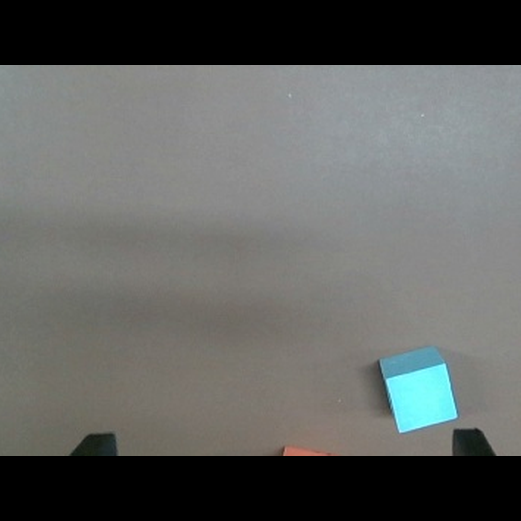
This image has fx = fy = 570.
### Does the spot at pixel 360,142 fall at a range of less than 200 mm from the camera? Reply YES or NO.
NO.

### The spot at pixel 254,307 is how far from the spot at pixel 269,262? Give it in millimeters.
Approximately 50 mm.

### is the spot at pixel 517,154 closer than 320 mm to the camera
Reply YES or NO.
NO.

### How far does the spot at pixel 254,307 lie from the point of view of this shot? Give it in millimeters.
Approximately 608 mm.

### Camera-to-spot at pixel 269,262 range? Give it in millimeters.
Approximately 599 mm.

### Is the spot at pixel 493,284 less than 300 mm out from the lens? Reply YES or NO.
NO.

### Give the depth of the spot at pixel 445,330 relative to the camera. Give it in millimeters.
Approximately 594 mm.

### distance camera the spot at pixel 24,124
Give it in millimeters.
Approximately 597 mm.

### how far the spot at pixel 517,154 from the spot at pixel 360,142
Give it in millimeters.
Approximately 164 mm.

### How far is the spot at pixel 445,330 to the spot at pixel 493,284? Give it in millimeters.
Approximately 71 mm.

